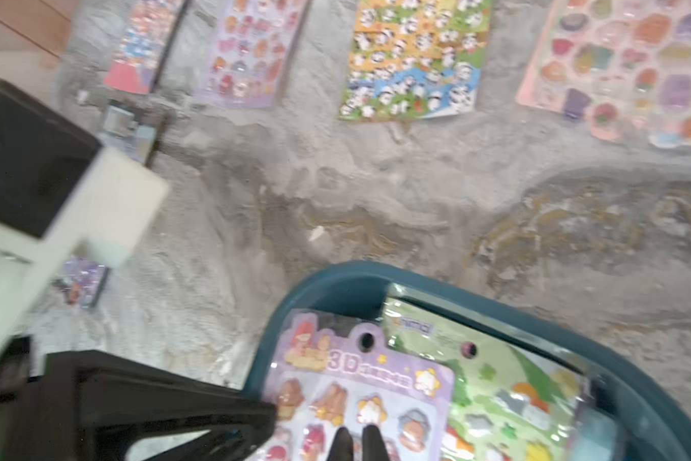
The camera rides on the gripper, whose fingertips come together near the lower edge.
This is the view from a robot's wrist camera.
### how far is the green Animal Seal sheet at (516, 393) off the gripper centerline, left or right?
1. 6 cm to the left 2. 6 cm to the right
2.

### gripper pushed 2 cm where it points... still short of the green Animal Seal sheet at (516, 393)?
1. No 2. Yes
2.

